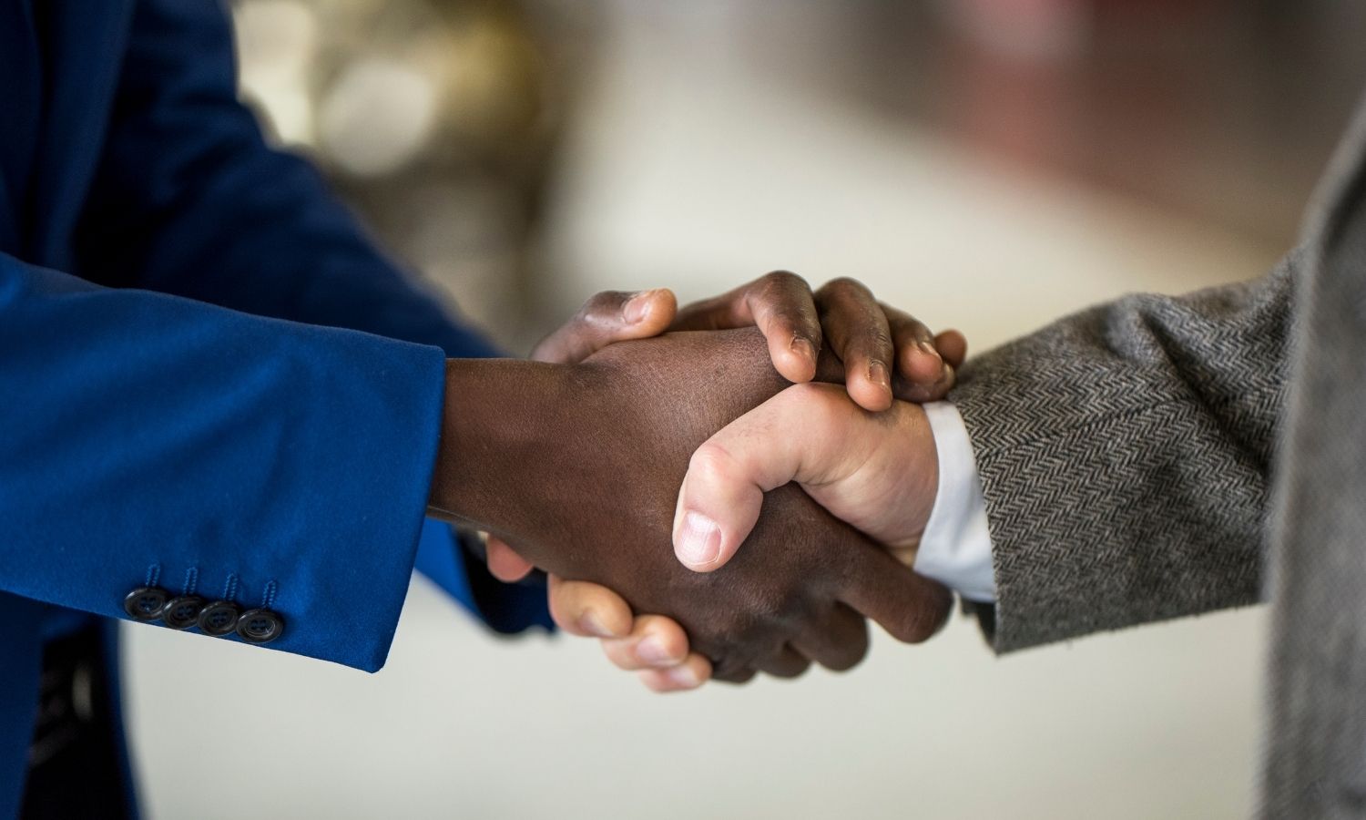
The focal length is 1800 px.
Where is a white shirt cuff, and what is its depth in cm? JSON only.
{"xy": [956, 514], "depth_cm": 63.6}
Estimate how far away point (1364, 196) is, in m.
0.430
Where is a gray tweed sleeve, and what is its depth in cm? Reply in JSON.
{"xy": [1130, 456], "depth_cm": 61.2}
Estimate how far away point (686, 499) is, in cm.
61.1
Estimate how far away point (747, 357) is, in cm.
64.3
